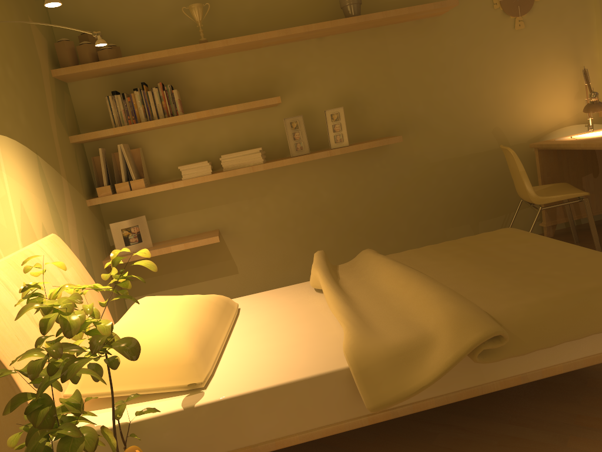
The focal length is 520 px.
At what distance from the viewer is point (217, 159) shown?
3.64m

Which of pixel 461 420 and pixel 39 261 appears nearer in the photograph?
pixel 461 420

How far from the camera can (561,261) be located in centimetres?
209

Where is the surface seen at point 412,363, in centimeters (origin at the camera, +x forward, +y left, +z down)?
(160, -34, 42)

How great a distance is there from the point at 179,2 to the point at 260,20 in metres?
0.55

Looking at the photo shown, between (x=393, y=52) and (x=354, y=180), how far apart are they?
3.11 ft

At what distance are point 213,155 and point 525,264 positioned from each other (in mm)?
2228

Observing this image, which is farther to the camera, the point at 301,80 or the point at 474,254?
the point at 301,80

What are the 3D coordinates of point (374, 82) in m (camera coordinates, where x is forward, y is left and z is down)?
(3.71, -0.52, -1.02)

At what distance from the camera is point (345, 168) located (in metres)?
3.77

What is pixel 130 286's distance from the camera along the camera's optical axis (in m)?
1.54

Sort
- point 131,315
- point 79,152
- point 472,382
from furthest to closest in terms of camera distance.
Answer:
point 79,152, point 131,315, point 472,382

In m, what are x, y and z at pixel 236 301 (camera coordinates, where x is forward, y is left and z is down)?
(2.57, 0.32, 0.37)

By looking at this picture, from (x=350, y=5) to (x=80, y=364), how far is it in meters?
3.04

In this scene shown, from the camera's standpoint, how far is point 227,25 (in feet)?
11.5

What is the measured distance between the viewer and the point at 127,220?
3385 mm

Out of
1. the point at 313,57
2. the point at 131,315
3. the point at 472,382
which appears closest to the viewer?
the point at 472,382

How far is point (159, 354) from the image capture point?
1744 mm

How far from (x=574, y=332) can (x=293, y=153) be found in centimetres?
224

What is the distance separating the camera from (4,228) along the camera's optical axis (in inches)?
81.2

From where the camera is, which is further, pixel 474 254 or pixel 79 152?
pixel 79 152

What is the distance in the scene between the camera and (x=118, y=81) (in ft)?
11.4

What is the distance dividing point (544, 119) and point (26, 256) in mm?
3600
